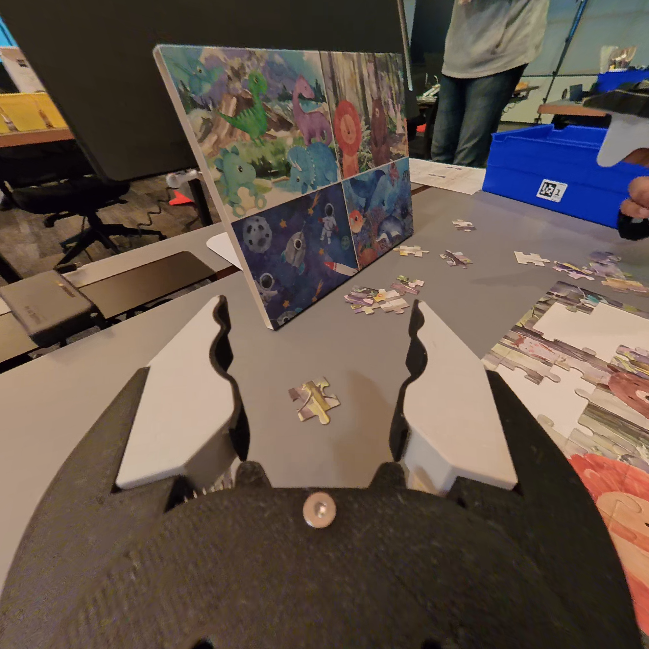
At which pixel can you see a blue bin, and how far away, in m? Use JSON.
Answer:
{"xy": [548, 168], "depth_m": 0.482}

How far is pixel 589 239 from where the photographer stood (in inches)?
16.43

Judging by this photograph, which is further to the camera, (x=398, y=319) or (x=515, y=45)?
(x=515, y=45)

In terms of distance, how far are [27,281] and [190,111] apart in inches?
12.07

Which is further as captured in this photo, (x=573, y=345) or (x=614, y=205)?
(x=614, y=205)

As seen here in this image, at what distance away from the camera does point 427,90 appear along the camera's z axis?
119.83 inches

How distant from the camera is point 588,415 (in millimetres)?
206

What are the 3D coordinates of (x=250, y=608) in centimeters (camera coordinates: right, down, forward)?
(-1.1, 4.1, 3.9)

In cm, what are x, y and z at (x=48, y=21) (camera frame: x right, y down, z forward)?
(-16.7, -18.4, 16.5)

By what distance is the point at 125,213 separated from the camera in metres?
2.498

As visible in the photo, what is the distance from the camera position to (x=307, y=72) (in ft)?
0.819

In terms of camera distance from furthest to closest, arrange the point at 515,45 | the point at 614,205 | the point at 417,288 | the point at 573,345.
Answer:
the point at 515,45 > the point at 614,205 > the point at 417,288 > the point at 573,345

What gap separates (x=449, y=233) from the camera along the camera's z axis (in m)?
0.446

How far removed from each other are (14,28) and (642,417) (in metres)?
0.484

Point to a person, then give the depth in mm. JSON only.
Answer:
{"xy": [484, 77], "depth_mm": 1279}

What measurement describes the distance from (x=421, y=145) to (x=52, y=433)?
2.558m

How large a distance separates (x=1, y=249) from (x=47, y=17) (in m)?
2.887

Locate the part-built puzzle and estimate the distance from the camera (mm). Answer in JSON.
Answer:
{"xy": [579, 379], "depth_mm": 230}

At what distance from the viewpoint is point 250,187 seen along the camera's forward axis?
9.21 inches

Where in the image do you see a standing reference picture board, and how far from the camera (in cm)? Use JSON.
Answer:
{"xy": [298, 168], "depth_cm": 26.5}

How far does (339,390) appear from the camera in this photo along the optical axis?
0.228 meters
